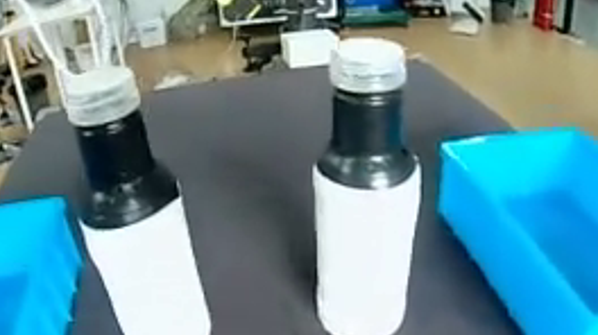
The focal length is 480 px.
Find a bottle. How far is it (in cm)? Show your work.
Location: (363, 175)
Edge pixels: (315, 191), (420, 191)
Apparent size = 420 - 315 = 105 px
Actual size: about 6.0 cm
Distance = focal length * actual size / apparent size = 480 * 6.0 / 105 = 27.4 cm
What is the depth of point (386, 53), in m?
0.23
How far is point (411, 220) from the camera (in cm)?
28.0
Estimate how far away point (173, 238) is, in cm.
27.0
